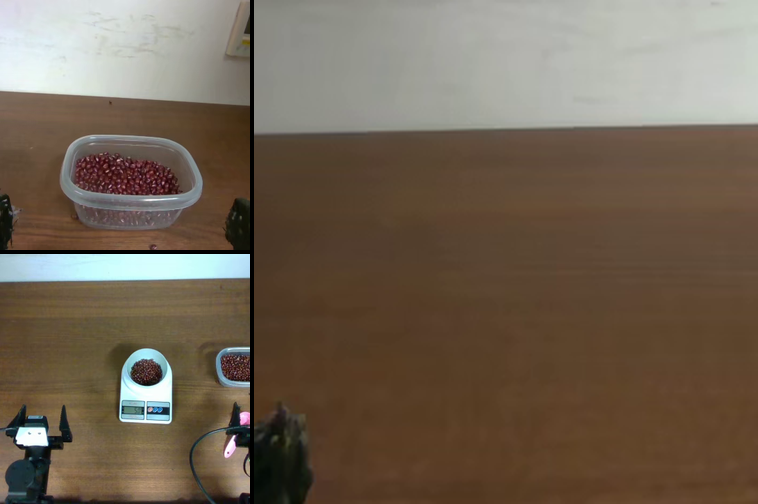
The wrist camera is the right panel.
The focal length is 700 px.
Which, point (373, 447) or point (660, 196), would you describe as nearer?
point (373, 447)

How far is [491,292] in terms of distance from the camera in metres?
0.425

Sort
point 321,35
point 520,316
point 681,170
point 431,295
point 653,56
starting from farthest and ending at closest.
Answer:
point 321,35 > point 653,56 > point 681,170 > point 431,295 > point 520,316

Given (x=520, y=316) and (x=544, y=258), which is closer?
(x=520, y=316)

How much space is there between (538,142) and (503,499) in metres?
0.361

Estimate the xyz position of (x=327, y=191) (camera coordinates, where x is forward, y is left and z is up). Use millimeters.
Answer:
(565, 132, 47)

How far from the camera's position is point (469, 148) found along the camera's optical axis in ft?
1.982

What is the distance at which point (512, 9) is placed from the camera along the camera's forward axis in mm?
579

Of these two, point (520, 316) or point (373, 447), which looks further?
point (520, 316)

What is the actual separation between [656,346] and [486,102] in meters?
0.332

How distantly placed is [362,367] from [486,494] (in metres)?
0.112

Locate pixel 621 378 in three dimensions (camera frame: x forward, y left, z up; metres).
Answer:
(0.349, -0.059, -0.064)

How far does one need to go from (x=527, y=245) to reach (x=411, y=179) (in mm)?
145

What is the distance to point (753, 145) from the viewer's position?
0.554 metres

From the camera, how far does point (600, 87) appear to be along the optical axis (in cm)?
59.9

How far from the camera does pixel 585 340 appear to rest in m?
0.379

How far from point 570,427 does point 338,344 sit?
0.146 metres

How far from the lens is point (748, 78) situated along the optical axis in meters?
0.568

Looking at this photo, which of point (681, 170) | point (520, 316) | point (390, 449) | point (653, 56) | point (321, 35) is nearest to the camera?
point (390, 449)

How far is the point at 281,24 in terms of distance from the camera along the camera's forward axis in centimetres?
62.3

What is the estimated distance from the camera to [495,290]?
427mm

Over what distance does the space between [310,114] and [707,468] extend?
49.9 cm

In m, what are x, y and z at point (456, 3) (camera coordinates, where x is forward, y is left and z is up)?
(0.585, 0.039, 0.206)
